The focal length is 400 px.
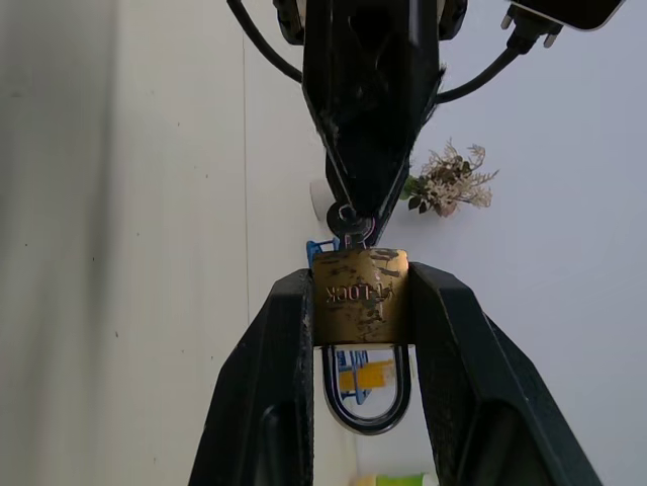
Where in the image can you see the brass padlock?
(361,296)

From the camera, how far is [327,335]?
9.4 cm

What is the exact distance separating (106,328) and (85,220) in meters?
0.054

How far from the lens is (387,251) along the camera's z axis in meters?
0.098

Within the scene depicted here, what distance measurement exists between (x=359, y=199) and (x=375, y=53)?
35 millimetres

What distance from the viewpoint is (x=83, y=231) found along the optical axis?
187 mm

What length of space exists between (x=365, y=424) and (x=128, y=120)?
0.223 metres

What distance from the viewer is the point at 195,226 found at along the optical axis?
0.959 feet

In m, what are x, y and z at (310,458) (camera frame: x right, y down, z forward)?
(-0.002, 0.038, 0.070)

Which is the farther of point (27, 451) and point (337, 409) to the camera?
point (27, 451)

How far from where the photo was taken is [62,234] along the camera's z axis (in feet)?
0.572

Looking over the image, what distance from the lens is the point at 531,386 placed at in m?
0.063

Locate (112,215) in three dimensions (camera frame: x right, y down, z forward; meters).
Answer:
(-0.112, -0.016, 0.209)

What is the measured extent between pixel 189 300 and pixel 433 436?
220 mm

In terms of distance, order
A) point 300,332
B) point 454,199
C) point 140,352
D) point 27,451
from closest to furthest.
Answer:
point 300,332, point 27,451, point 140,352, point 454,199

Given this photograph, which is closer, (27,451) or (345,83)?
(345,83)

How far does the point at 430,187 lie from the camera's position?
720mm

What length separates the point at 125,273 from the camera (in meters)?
0.211
